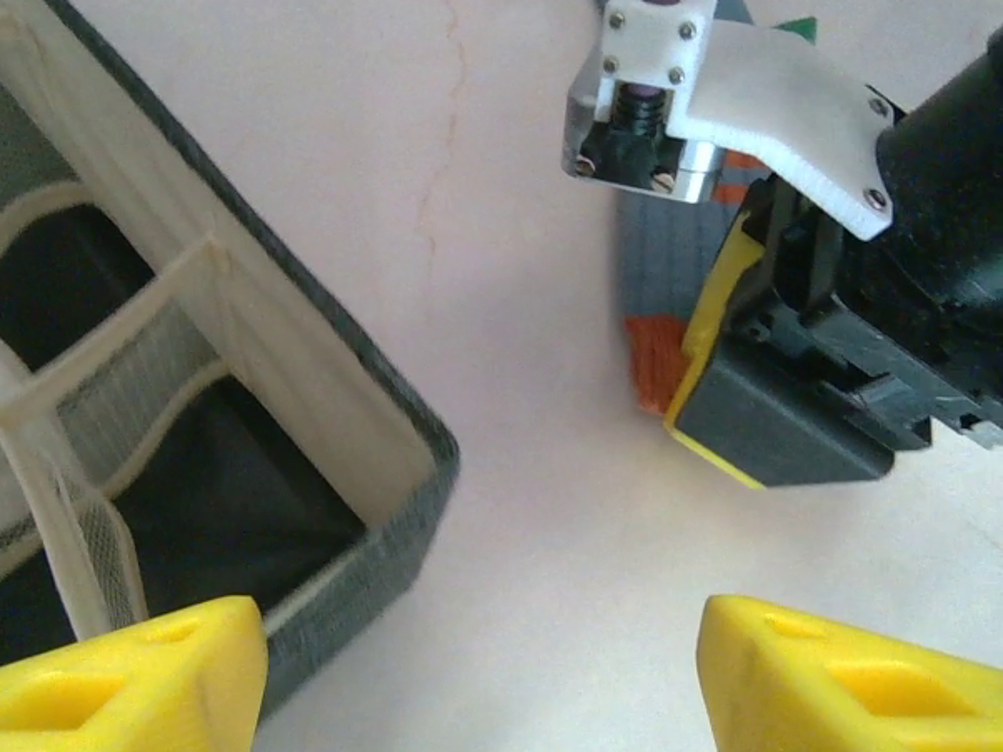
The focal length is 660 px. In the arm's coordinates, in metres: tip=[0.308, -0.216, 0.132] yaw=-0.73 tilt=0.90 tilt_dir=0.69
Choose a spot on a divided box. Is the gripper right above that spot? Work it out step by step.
Divided box: pixel (329, 416)
Spot straight below the gripper: (415, 663)
Offset right in the picture ~ -0.027 m
Offset up in the picture ~ 0.055 m
Picture right, in the arm's axes = (cos(yaw), sin(yaw)) = (cos(-0.73), sin(-0.73)) = (0.745, -0.667)
Picture up, in the arm's axes = (-sin(yaw), cos(yaw)) = (0.667, 0.745)
Move = offset right * picture right + offset up * picture up = -0.027 * (0.745, -0.667) + 0.055 * (0.667, 0.745) = (0.017, 0.059) m
Target = tip + move = (0.308, -0.216) + (0.017, 0.059) = (0.325, -0.157) m
Distance to move = sqrt(0.017**2 + 0.059**2) = 0.061 m
Lined up (within 0.02 m)? 0.061 >= 0.02, so no
